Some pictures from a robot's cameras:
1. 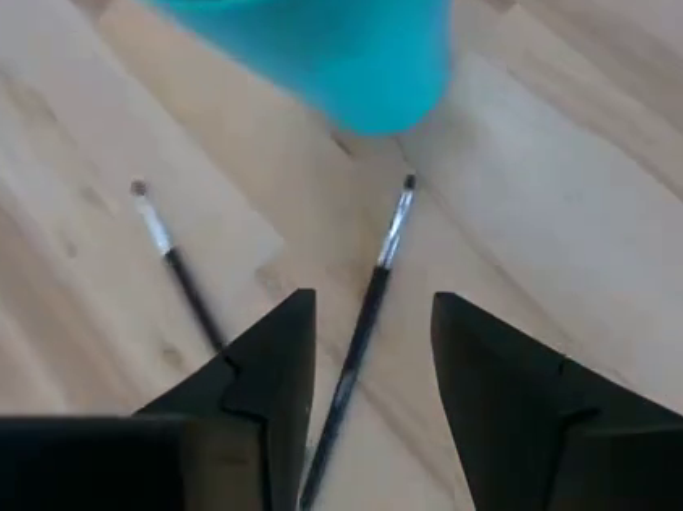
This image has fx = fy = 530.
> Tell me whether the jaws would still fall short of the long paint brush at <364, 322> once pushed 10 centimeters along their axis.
no
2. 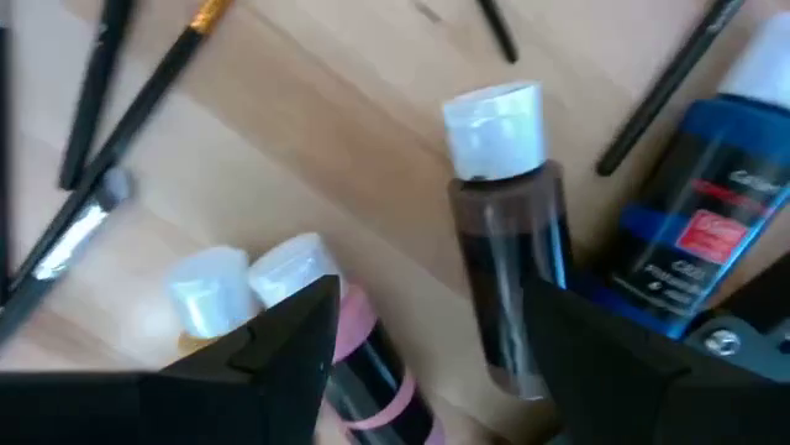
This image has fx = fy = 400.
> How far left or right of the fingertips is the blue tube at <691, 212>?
7.5 centimeters to the right
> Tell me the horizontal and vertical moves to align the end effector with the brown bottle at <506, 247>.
2.2 centimeters to the right / 0.9 centimeters up
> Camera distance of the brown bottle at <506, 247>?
11.6 centimeters
